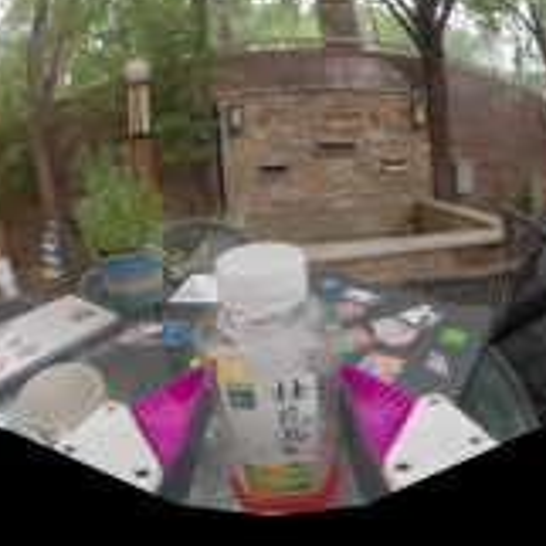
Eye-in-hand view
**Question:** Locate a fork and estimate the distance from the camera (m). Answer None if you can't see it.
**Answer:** None

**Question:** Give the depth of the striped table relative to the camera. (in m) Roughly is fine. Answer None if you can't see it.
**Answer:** None

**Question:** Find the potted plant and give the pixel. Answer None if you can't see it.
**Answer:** (123, 269)

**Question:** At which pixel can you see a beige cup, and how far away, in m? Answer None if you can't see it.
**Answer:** (55, 395), 0.2 metres

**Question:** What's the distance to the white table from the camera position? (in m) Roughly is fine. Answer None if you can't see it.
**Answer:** None

